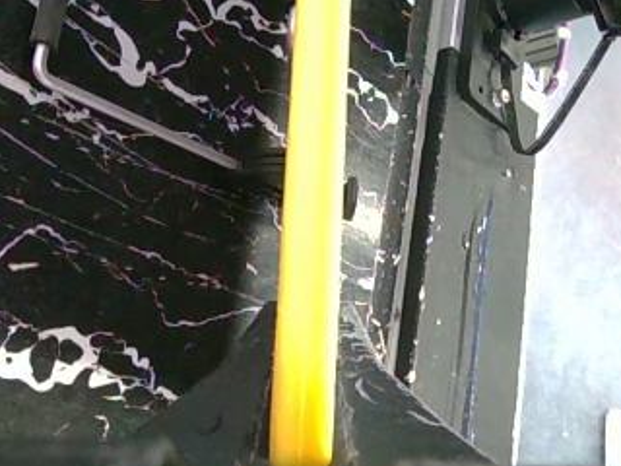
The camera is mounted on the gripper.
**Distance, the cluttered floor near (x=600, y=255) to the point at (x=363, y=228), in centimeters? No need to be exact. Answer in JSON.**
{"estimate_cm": 31}

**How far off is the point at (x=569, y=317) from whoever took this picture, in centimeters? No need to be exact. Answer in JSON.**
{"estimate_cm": 59}

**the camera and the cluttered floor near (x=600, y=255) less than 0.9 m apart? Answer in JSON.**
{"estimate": true}

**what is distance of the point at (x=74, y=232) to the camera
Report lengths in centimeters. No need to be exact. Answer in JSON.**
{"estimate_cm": 30}

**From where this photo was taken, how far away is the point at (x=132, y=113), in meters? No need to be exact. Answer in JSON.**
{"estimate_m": 0.32}

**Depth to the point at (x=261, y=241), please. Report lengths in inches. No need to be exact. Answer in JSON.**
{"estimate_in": 15}

